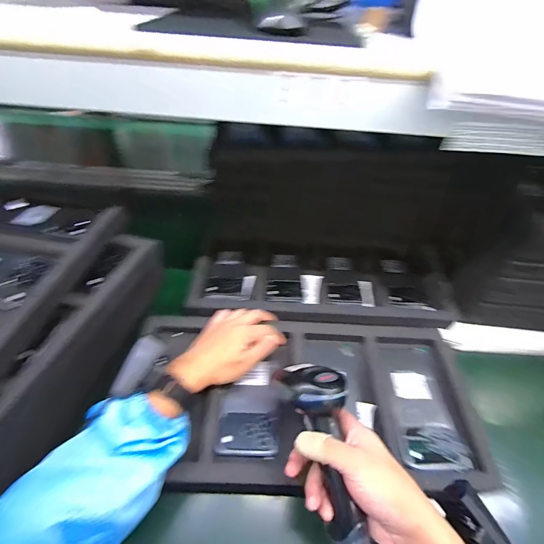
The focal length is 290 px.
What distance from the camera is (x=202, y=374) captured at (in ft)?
1.215

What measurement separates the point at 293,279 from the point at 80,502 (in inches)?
16.58

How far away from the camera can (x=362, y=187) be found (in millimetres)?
810

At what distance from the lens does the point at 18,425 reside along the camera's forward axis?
1.022 feet

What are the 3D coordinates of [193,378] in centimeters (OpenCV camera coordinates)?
(-9.7, 13.2, 36.3)

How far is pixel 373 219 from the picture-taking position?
81.2 centimetres

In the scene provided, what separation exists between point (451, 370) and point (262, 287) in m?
0.332

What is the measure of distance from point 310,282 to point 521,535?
0.483m

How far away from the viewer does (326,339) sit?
0.467 metres

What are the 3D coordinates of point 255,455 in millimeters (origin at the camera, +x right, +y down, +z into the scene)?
(-21, 229, 366)

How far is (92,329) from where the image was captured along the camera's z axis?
0.374m

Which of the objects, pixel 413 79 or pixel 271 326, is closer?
pixel 413 79

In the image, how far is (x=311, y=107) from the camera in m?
0.304

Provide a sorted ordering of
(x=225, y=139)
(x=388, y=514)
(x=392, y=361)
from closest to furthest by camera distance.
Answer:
1. (x=388, y=514)
2. (x=392, y=361)
3. (x=225, y=139)

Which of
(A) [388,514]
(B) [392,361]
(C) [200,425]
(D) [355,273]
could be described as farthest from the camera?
(D) [355,273]

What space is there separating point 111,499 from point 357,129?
17.27 inches

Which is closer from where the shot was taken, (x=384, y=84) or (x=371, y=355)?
(x=384, y=84)

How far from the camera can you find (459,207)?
69.0cm

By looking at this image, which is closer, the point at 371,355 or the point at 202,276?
the point at 371,355

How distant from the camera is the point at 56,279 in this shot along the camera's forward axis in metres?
0.370

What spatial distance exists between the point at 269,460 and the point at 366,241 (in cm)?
60.4

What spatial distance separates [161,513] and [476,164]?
34.30 inches

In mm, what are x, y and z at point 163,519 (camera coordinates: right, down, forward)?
(-141, 322, 381)
